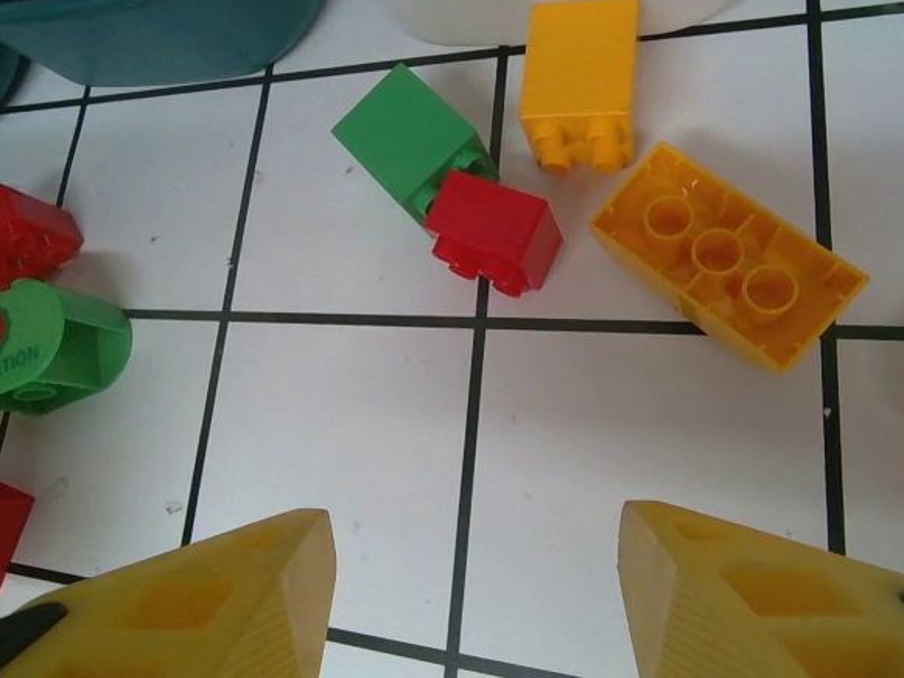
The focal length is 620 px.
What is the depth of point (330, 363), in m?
0.21
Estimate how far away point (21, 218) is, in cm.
23.5
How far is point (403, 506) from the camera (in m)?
0.19
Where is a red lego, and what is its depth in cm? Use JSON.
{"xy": [495, 230], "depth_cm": 17.1}
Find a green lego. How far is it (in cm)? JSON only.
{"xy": [411, 142], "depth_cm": 18.6}
